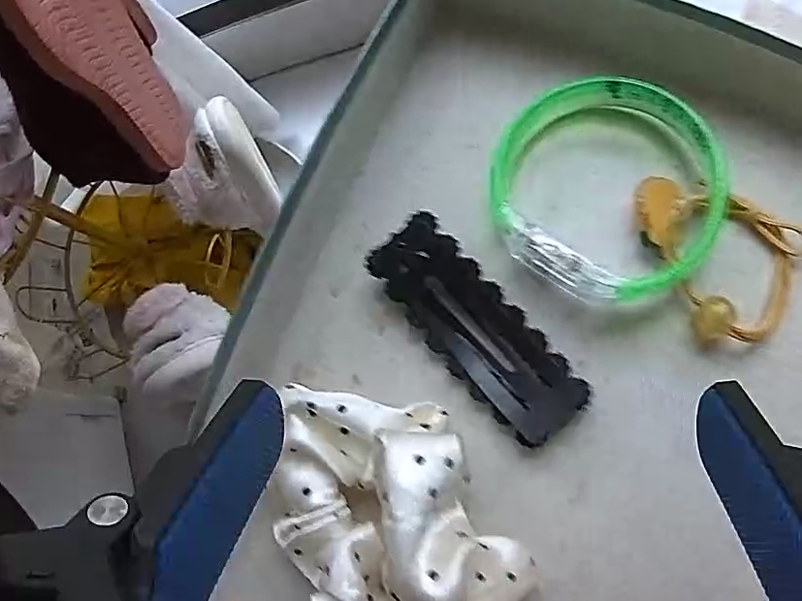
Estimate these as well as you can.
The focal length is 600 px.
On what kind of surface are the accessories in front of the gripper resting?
They are resting on the pale, flat bottom of a shallow box or tray.

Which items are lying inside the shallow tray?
A scrunchie, a hair clip, a green bracelet and an orange hair tie.

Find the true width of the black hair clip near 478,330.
2.7 cm

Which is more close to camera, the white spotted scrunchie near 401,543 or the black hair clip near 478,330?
the white spotted scrunchie

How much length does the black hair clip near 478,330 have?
8.2 cm

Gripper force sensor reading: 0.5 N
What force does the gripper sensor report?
0.5 N.

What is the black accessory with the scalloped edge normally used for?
Holding hair in place.

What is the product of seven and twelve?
The product of seven and twelve is eighty-four.

